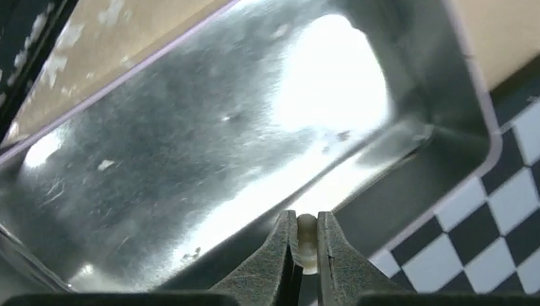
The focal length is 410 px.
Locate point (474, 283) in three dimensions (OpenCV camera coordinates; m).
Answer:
(0.126, 0.080, 0.236)

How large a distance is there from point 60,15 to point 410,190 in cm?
15.9

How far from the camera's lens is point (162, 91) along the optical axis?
0.174 m

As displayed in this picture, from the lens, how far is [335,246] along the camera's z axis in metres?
0.103

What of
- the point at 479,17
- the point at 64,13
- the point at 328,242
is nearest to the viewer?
the point at 328,242

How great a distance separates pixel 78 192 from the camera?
0.176 m

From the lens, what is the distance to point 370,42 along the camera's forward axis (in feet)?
0.627

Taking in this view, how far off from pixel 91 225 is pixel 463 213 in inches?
7.40

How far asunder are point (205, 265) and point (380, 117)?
0.368 ft

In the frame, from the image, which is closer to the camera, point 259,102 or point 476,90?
point 476,90

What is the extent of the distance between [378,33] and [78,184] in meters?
0.146

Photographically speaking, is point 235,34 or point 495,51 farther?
point 495,51

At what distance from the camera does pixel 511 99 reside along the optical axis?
0.208 meters

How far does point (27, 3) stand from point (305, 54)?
0.344ft

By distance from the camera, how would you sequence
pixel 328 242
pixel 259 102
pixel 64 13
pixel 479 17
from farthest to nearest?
pixel 479 17, pixel 259 102, pixel 64 13, pixel 328 242

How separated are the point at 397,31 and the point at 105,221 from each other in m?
0.156

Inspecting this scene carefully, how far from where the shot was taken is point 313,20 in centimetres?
18.2

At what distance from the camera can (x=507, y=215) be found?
0.228 metres

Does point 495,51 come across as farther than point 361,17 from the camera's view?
Yes

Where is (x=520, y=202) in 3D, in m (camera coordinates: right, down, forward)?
(0.149, 0.029, 0.228)

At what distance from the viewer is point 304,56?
185 mm

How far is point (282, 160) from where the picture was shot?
19.6 cm

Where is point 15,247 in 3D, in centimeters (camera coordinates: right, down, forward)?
(-10.2, 3.8, 17.4)
